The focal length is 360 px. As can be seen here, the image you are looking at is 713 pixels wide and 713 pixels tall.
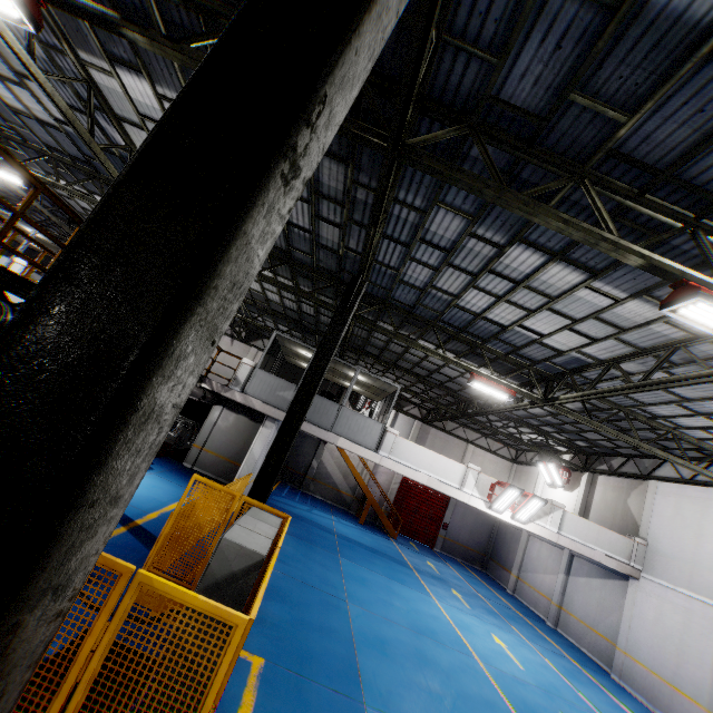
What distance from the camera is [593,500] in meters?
18.9

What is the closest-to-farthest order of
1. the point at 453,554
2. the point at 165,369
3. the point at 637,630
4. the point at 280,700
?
the point at 165,369, the point at 280,700, the point at 637,630, the point at 453,554

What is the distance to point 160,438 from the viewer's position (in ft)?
4.36

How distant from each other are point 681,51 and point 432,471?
13.7 meters

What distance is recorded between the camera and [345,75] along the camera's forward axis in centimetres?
156

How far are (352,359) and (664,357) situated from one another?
1608cm

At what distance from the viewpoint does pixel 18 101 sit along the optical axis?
35.2 feet

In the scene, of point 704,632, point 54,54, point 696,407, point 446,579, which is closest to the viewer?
point 54,54

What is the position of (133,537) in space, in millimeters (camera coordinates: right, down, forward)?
(-5228, 4237, 8344)

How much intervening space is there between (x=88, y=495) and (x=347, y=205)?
8781 millimetres

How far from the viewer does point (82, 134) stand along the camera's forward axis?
872 centimetres

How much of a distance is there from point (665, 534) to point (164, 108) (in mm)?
22286

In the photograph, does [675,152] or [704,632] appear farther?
[704,632]

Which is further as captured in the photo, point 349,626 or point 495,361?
point 495,361

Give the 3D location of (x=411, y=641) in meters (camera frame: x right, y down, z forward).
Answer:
(1.45, 7.50, 9.40)

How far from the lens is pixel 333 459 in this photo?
2622cm

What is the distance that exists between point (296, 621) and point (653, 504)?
16.1 meters

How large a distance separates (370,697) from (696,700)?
1270cm

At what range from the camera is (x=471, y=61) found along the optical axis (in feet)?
16.1

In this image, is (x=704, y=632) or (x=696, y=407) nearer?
(x=696, y=407)

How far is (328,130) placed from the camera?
5.39 feet

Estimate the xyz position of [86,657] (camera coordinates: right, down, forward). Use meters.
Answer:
(-2.03, 2.26, 2.68)

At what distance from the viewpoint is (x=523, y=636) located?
1416 cm
